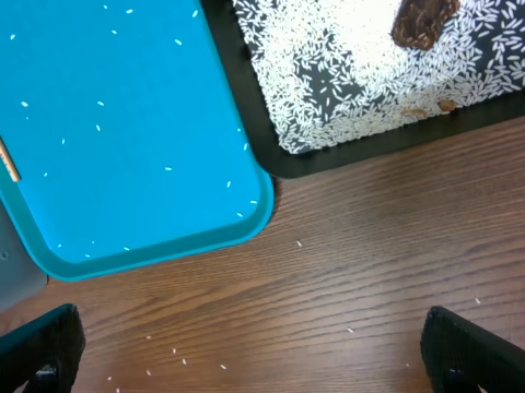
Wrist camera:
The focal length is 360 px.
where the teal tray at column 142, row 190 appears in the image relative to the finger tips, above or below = above
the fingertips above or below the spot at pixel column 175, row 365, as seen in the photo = above
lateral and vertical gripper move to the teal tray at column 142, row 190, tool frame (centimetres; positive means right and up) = -10.5, -6.6
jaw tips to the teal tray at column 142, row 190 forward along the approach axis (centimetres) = 23.9
